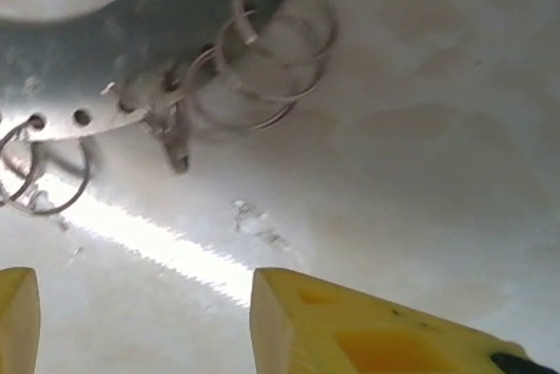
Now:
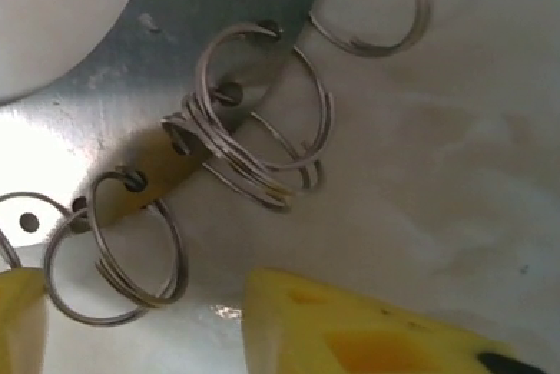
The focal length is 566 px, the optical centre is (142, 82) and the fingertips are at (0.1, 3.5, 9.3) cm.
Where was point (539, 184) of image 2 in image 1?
out of view
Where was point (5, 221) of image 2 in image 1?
[61, 117]
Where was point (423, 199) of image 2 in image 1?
[400, 21]
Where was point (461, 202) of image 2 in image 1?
[429, 18]
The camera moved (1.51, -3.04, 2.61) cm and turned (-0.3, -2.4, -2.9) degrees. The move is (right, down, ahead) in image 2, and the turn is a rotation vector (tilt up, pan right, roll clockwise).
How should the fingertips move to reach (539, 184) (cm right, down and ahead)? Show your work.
In image 1: out of view, so can't triangulate
Estimated depth ≈ 8.6 cm
Right of the camera = (x − centre x) × depth / focal length = (539 − 142) × 8.6 / 566 = 6.0 cm
Down from the camera = (y − centre y) × depth / focal length = (184 − 82) × 8.6 / 566 = 1.5 cm
From the fingertips = (right, down, depth) − fingertips = (6.0, 1.5, 8.6) − (0.1, 3.5, 9.3) = (5.9, -2.0, -0.7) cm
Between the fingers? no
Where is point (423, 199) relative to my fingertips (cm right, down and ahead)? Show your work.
In image 1: (400, 21)
Lens distortion: small
With the camera's turn undone = (400, 21) rotated by (0.3, 2.4, 2.9) degrees = (432, 31)
Disparity in y = 31 − 199 = -168 px
Pixels from centre = 31 − 82 = -51 px
Depth = (focal length × move down − pixels from centre × move ahead) / disparity = (566 × (-3.04) − (-51) × 2.61) / (-168) = (-1720.64 − (-133.11)) / (-168) = -1587.53 / (-168) = 9.4 cm
Right of the camera = (x − centre x) × depth / focal length = (423 − 142) × 9.4 / 566 = 4.7 cm
Down from the camera = (y − centre y) × depth / focal length = (199 − 82) × 9.4 / 566 = 1.9 cm
From the fingertips = (right, down, depth) − fingertips = (4.7, 1.9, 9.4) − (0.1, 3.5, 9.3) = (4.6, -1.6, 0.1) cm
Between the fingers? maybe
